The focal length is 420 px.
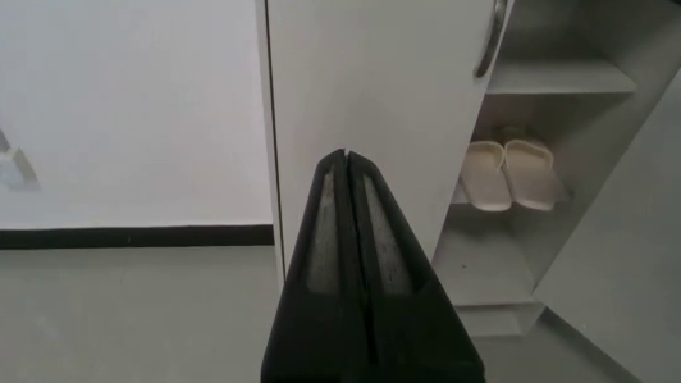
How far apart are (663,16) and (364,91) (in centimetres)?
35.4

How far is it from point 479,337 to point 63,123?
0.84 metres

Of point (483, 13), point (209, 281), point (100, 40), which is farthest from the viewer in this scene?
point (209, 281)

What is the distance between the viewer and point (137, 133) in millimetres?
718

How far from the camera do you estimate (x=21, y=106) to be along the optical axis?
663mm

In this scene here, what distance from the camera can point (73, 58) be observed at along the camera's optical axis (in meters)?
0.62

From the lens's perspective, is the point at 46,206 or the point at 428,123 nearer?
the point at 428,123

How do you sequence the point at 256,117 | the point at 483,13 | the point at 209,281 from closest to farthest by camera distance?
1. the point at 483,13
2. the point at 256,117
3. the point at 209,281

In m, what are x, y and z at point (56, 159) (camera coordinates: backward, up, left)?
(-0.739, 0.058, 0.520)

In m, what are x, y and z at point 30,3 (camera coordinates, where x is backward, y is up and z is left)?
(-0.557, 0.264, 0.435)

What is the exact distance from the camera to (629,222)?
22.02 inches

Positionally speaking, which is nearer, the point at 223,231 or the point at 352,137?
the point at 352,137

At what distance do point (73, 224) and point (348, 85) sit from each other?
0.74m

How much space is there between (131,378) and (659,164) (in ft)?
2.76

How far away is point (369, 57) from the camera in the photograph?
0.39 metres

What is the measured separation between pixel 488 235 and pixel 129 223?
0.73m

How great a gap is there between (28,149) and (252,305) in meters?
0.50

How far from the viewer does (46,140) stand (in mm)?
711

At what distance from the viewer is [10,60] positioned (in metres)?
0.61

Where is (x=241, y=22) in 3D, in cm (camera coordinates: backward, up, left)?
(-60.4, 24.6, 14.5)

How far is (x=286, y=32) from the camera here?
359mm

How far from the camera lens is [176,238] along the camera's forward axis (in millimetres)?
900

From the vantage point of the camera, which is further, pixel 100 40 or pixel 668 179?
pixel 100 40
